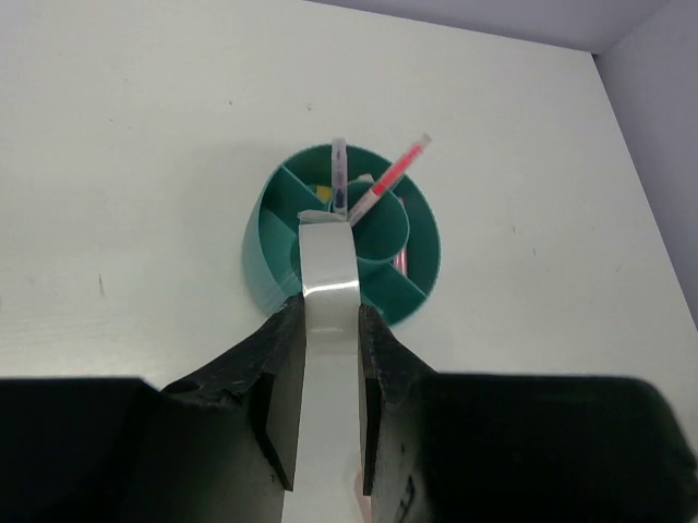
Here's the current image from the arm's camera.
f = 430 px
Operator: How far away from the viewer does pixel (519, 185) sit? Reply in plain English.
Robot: Around 54.5 cm.
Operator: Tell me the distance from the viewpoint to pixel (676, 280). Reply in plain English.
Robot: 62.2 cm from the camera.
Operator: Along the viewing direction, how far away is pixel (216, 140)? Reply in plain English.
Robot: Somewhere near 39.8 cm.
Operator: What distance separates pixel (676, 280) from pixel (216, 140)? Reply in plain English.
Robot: Best guess: 66.0 cm.
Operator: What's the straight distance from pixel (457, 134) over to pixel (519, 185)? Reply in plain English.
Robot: roughly 10.5 cm
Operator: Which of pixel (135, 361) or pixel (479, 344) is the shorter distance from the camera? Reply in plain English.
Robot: The nearer one is pixel (135, 361).
